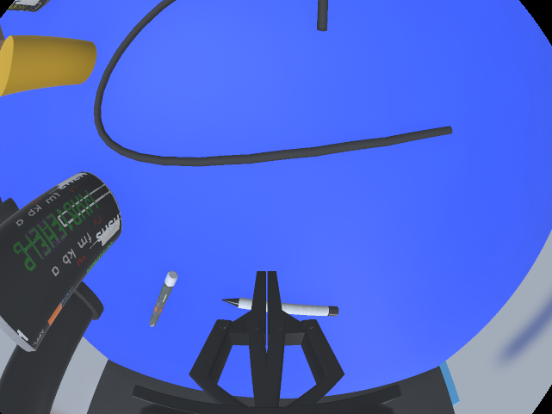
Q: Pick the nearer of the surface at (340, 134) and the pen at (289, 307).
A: the surface at (340, 134)
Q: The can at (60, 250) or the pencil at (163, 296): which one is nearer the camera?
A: the can
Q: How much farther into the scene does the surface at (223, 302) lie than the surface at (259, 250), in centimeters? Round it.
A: about 3 centimetres
